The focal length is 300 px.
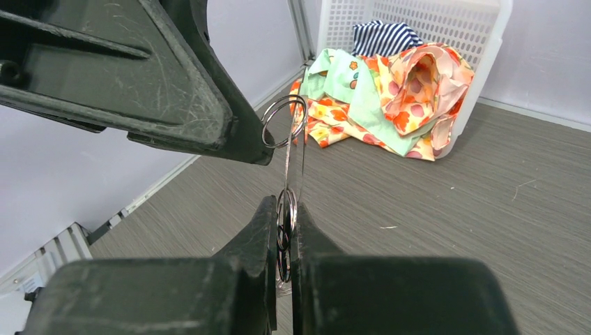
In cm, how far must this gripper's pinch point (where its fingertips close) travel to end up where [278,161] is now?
46.2

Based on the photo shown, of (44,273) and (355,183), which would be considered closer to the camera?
(355,183)

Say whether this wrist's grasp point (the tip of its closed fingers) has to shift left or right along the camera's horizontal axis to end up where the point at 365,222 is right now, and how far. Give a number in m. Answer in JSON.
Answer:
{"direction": "right", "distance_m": 0.119}

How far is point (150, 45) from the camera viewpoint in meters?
0.095

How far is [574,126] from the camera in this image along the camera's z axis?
49.2cm

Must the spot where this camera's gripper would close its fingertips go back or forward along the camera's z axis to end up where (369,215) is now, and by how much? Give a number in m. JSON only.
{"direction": "forward", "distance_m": 0.334}

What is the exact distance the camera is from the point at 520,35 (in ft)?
1.607

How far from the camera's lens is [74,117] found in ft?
0.302

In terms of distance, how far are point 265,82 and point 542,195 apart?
0.658 m

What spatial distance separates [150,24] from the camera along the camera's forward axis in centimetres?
9.6

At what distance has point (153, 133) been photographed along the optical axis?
0.301 ft

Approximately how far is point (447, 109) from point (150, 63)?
507 mm

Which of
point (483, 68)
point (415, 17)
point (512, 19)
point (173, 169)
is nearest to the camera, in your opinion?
point (483, 68)

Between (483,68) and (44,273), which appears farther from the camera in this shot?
(44,273)

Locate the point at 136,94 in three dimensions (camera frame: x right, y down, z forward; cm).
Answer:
(-4.8, -2.4, 9.4)

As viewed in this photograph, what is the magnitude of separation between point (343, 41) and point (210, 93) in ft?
2.048

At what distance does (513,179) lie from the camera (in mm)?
460

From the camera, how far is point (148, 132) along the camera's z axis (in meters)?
0.092

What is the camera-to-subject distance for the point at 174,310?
0.101 feet

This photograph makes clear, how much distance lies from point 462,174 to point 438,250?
0.143m

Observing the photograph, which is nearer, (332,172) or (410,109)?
(410,109)

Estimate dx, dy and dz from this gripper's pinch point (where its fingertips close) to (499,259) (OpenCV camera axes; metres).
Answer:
(0.277, 0.098, 0.244)

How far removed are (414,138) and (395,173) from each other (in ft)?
0.228

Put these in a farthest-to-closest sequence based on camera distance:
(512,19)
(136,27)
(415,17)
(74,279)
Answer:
(415,17), (512,19), (136,27), (74,279)

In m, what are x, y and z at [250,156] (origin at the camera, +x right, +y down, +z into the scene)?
(-0.017, -0.006, 0.126)

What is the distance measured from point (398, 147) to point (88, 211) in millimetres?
657

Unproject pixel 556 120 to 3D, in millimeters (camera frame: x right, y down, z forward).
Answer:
(452, -87, 509)
